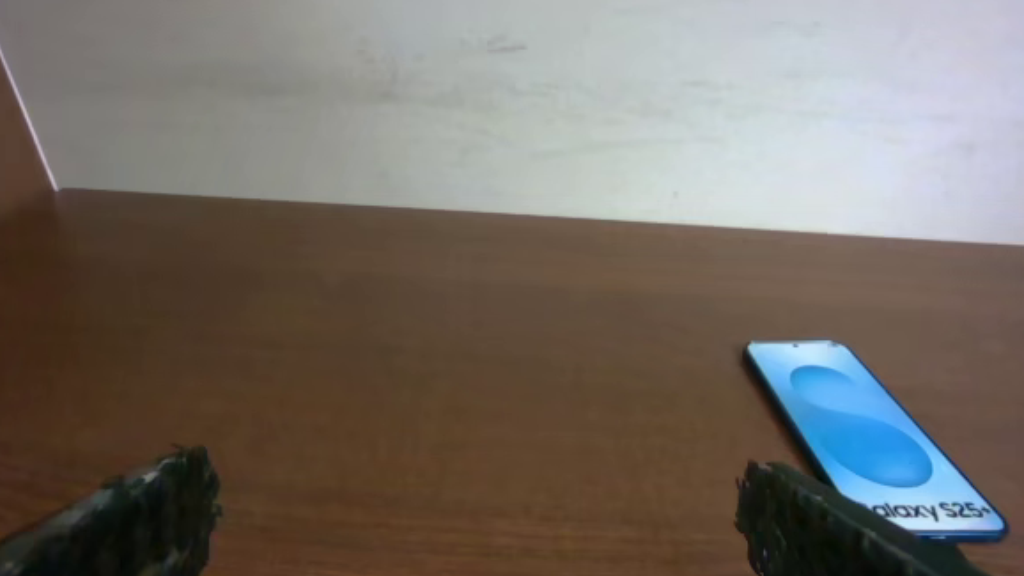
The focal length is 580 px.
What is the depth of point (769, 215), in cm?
60.3
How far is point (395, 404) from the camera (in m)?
0.364
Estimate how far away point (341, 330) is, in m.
0.433
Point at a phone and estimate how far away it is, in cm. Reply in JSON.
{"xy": [879, 459], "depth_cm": 32.0}
